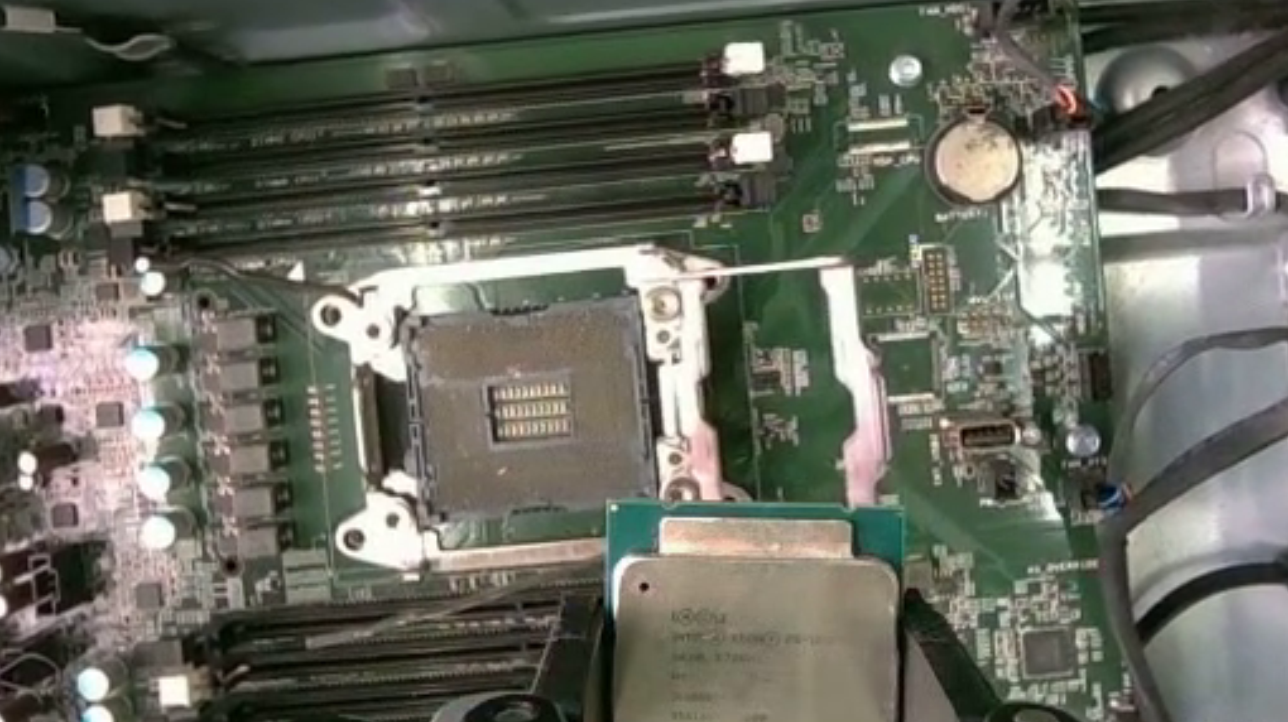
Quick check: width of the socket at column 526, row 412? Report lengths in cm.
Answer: Approximately 5.9 cm
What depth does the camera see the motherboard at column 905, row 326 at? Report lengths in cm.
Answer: Approximately 24.7 cm
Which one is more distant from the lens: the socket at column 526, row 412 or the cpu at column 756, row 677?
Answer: The socket
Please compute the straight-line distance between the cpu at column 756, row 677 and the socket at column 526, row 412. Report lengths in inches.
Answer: Approximately 4.5 in
